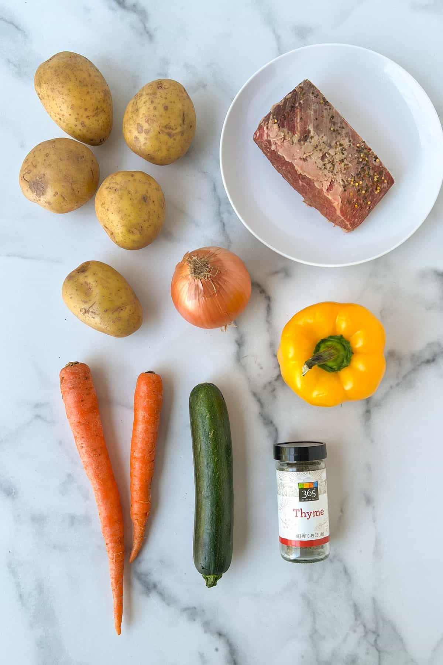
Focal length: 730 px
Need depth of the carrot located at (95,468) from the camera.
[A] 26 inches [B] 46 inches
[A] 26 inches
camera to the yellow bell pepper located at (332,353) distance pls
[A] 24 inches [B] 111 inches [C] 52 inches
[A] 24 inches
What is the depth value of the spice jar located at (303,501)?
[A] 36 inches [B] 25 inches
[B] 25 inches
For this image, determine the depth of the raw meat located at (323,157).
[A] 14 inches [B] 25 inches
[B] 25 inches
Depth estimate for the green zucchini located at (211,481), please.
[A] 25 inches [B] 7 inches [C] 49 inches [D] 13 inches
[A] 25 inches
